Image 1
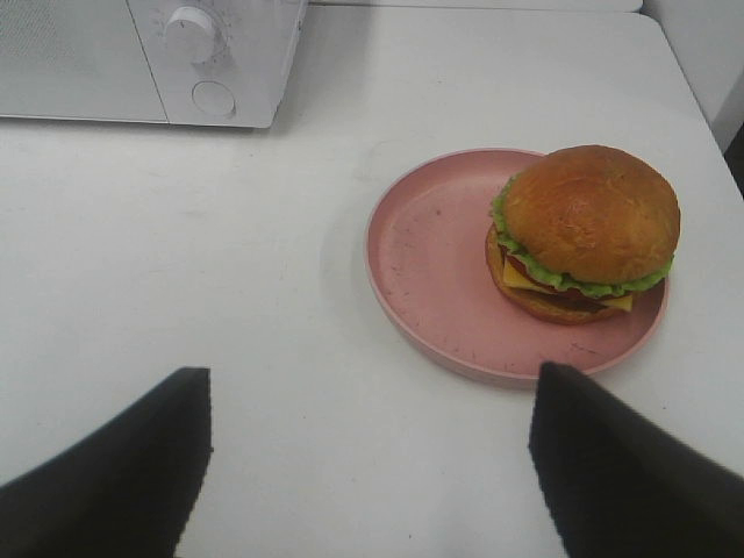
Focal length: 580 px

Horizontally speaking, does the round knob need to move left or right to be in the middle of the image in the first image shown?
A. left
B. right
B. right
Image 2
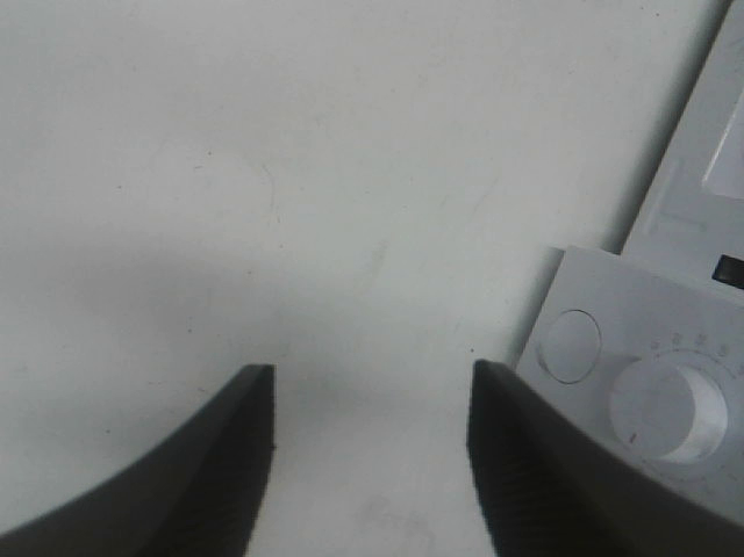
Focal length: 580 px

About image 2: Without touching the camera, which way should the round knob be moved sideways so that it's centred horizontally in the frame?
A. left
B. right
A. left
